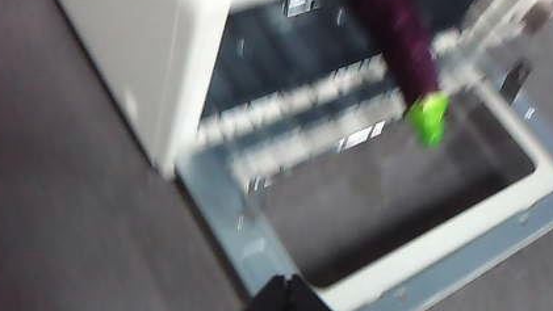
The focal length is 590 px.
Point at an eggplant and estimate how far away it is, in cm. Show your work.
Pixel: (406, 30)
Endpoints: (385, 64), (429, 40)
Size in pixels = sqrt((429 - 385)^2 + (64 - 40)^2) = 50 px
Actual size: about 3.2 cm
Depth = focal length * actual size / size in pixels = 590 * 3.2 / 50 = 37.8 cm
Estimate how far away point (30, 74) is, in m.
0.434
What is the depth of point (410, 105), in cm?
39.5
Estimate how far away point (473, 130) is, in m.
0.521
